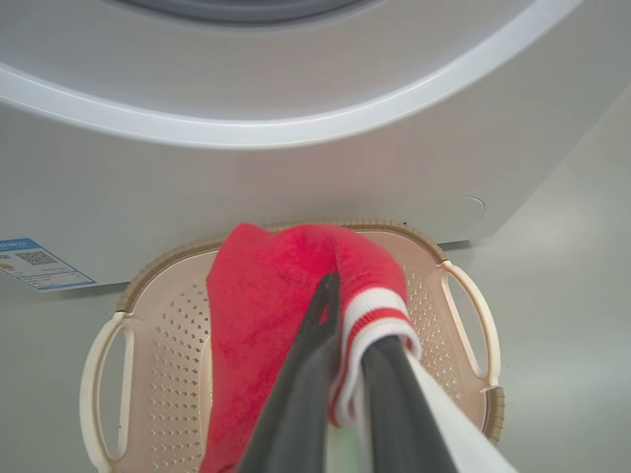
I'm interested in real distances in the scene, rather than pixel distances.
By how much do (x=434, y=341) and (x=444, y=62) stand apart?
0.223 m

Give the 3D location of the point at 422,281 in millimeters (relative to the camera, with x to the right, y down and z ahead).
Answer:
(99, 42, 291)

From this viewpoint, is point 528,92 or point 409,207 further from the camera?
point 409,207

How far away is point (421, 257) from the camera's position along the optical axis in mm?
285

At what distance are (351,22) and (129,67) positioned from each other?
0.130 m

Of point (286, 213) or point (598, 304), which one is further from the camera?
point (598, 304)

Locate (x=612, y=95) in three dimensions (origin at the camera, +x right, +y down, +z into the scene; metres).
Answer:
(0.226, -0.108, 0.217)

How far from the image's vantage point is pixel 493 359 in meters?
0.218

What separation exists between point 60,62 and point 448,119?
0.240 metres

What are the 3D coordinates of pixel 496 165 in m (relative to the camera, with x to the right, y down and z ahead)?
(0.165, -0.064, 0.280)

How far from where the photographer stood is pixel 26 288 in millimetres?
420

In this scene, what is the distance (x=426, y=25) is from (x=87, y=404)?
30.9 centimetres

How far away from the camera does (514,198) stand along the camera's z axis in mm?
334

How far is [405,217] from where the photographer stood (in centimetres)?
34.0

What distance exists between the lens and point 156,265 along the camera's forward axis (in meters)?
0.276

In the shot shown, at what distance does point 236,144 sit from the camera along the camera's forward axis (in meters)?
0.232

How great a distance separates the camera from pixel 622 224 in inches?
18.35

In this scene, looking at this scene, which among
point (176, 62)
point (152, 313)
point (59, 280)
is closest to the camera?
point (176, 62)

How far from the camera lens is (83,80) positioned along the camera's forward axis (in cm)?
19.7

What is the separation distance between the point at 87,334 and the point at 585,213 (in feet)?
2.323

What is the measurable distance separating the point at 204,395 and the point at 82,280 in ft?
0.593

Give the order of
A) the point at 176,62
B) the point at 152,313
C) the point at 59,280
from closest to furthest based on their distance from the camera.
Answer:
the point at 176,62 → the point at 152,313 → the point at 59,280
